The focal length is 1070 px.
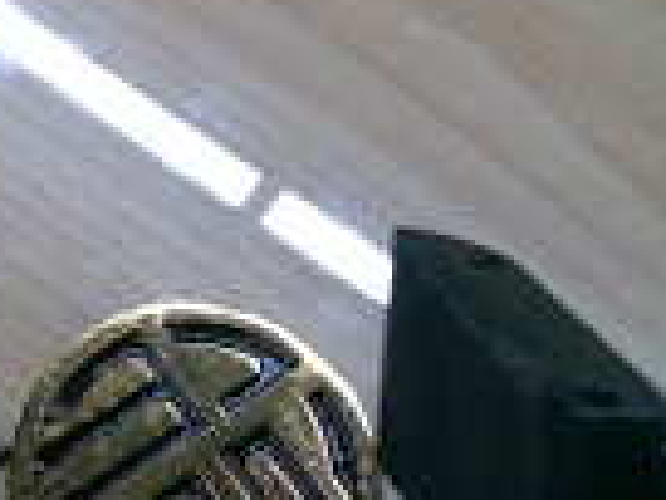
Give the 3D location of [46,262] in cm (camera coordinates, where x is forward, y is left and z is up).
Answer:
(13.1, 3.6, -0.2)

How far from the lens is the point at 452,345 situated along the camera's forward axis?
0.087 m

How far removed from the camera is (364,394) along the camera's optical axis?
11.7cm

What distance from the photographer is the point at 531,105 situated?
15.2 cm

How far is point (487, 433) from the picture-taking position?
8.1cm

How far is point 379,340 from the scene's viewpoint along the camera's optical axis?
133 millimetres

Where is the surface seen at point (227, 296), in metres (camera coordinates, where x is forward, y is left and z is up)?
(0.133, 0.013, -0.006)

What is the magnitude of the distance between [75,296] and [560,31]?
77 mm

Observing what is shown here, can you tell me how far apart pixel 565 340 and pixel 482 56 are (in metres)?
0.080

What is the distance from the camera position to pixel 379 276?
13.7 cm

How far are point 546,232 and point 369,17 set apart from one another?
0.039m

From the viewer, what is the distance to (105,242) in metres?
0.133

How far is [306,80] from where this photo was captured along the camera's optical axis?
5.83 inches

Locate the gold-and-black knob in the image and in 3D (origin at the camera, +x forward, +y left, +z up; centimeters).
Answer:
[193,477], at (8.7, 1.2, -1.9)

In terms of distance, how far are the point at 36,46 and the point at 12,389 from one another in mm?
53
